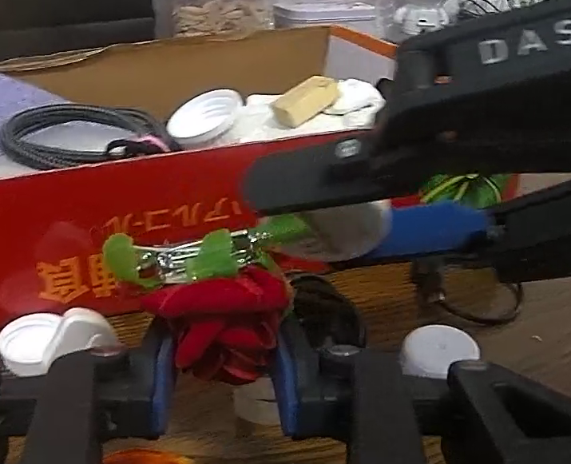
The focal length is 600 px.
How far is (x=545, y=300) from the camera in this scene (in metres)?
0.26

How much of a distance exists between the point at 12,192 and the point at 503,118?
0.537 feet

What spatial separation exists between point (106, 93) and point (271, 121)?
17.3 cm

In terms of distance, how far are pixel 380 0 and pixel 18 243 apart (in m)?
0.63

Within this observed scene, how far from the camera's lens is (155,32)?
22.71 inches

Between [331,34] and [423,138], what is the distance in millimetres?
359

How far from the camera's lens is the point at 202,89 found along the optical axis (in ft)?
1.46

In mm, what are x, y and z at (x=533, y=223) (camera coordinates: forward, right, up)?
(184, 82, 2)

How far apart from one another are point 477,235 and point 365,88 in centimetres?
14.3

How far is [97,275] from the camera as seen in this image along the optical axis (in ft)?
0.75

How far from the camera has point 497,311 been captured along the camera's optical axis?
25.1 centimetres

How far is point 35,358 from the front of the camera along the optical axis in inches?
7.99

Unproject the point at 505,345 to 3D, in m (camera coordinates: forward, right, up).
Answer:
(0.231, 0.091, -0.047)

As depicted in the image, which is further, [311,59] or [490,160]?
[311,59]

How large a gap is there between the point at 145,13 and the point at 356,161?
1.625 feet

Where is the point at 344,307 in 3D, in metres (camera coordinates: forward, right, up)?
(0.232, 0.023, -0.029)

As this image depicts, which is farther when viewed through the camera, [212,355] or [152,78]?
[152,78]

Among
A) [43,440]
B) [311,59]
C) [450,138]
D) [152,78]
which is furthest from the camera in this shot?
[311,59]

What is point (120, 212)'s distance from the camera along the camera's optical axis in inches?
8.59

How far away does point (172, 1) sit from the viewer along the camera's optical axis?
0.56m

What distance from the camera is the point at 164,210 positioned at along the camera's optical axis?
22.5 centimetres

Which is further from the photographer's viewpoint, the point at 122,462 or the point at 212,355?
the point at 122,462

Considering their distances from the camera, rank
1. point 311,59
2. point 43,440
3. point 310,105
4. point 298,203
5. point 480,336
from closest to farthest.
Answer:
point 43,440
point 298,203
point 480,336
point 310,105
point 311,59
